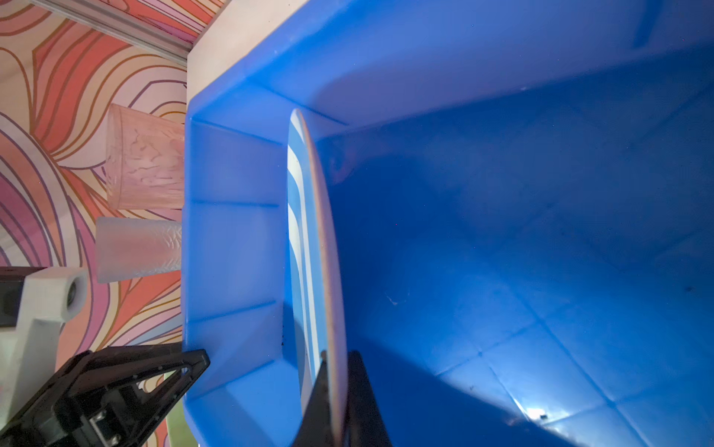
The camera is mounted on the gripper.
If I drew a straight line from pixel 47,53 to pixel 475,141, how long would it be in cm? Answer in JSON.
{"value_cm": 68.0}
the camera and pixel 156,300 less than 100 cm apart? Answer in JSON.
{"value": true}
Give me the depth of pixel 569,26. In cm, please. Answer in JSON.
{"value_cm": 9.0}
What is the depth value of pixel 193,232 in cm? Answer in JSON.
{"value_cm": 19.9}
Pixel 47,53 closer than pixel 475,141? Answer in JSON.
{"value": false}
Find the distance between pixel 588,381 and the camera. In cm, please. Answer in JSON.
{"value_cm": 10.9}
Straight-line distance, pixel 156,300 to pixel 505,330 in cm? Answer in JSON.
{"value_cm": 66.8}
